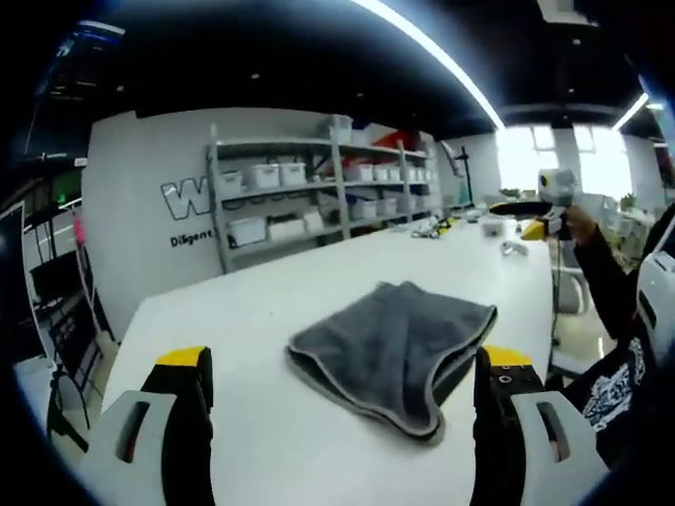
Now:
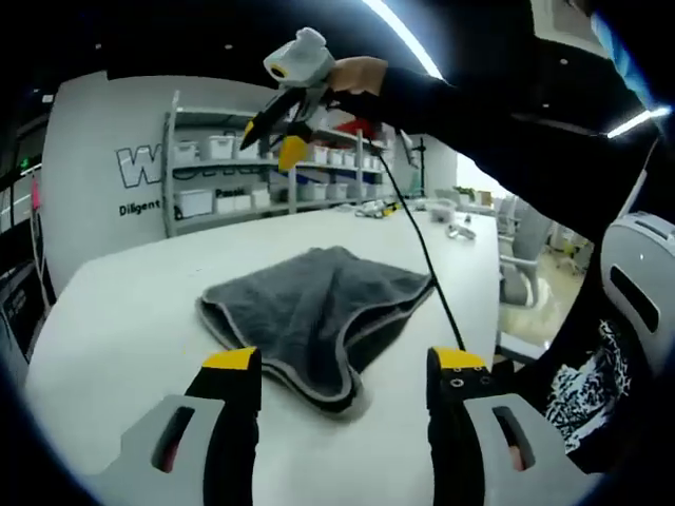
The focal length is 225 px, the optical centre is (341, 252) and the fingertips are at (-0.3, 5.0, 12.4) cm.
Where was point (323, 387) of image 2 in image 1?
[416, 423]
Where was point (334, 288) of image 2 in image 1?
[411, 330]
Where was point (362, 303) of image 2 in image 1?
[437, 343]
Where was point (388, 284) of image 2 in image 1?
[457, 322]
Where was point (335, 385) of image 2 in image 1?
[425, 421]
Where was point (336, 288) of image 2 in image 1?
[413, 329]
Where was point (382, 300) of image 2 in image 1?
[456, 342]
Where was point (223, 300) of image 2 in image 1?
[312, 349]
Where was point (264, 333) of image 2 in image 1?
[358, 379]
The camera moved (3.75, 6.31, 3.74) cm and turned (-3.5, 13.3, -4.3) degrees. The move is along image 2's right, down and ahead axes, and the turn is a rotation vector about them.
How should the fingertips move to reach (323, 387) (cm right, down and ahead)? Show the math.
In image 1: (416, 423)
Lens distortion: too large to triangulate
Depth ≈ 16.4 cm
Right of the camera ≈ -1.5 cm
Down from the camera ≈ 11.4 cm
From the fingertips = (right, down, depth) - fingertips = (-1.5, 11.4, 16.4) - (-0.3, 5.0, 12.4) = (-1.2, 6.4, 4.0) cm
Would the fingertips close on that exact spot? no
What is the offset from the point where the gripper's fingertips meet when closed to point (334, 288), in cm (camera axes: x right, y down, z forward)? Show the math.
In image 1: (411, 330)
Lens distortion: too large to triangulate
Depth ≈ 36.4 cm
Right of the camera = (x - centre x) × depth / focal length = (334 - 341) × 36.4 / 225 = -1.1 cm
Down from the camera = (y - centre y) × depth / focal length = (288 - 252) × 36.4 / 225 = 5.8 cm
From the fingertips = (right, down, depth) - fingertips = (-1.1, 5.8, 36.4) - (-0.3, 5.0, 12.4) = (-0.8, 0.8, 24.0) cm
Would the fingertips close on that exact spot? no
